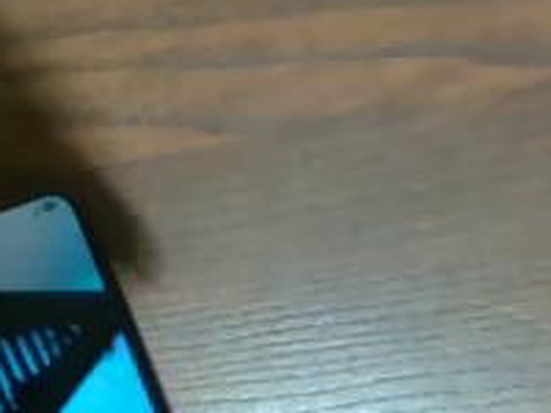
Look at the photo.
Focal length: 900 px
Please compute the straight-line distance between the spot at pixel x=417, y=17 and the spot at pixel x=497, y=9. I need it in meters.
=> approximately 0.022 metres
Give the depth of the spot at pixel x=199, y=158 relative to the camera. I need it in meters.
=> approximately 0.283 metres
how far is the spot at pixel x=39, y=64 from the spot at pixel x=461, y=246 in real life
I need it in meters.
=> approximately 0.145 metres
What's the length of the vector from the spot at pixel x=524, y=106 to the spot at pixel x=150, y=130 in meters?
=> approximately 0.113 metres
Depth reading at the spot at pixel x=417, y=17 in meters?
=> approximately 0.267 metres
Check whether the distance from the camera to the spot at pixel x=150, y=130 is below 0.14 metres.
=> no
